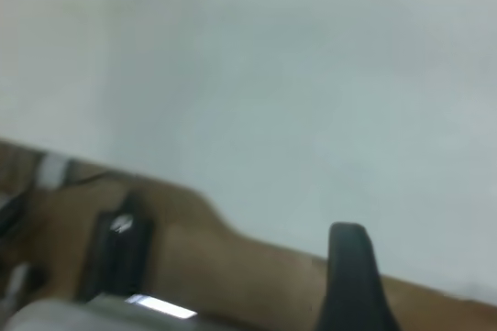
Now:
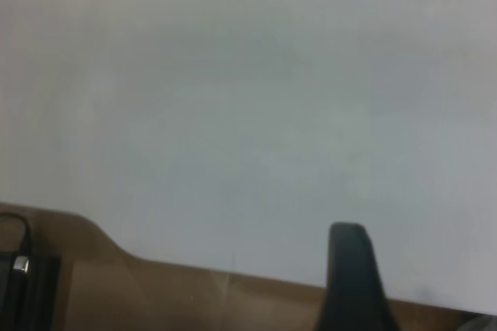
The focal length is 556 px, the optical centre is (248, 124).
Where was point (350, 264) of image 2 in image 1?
on the gripper
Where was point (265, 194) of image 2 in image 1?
[364, 185]
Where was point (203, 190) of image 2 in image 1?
[302, 175]
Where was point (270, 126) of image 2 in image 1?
[375, 118]
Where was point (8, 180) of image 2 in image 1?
[122, 148]
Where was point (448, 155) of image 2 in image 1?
out of view
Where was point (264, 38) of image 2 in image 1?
[375, 28]
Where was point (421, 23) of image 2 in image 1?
out of view
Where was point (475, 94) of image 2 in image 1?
out of view
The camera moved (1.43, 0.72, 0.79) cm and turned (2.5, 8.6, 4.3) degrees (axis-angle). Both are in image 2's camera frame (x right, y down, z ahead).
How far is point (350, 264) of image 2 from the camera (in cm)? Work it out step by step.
Match in image 1: it moves with the camera, so can't triangulate
Estimated depth ≈ 10.4 cm
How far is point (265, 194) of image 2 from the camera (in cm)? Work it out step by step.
Match in image 1: (364, 185)
Lens distortion: small
With the camera's turn undone = (364, 185) rotated by (-2.5, -8.6, -4.3) degrees = (284, 203)
Parallax in x = 284 - 265 = 19 px
Pixels from centre = 284 - 248 = 36 px
Depth = (focal length * move right - pixels from centre * move ahead) / parallax = (556 * 1.43 - 36 * 0.79) / 19 = (795.08 - 28.44) / 19 = 766.64 / 19 = 40.3 cm
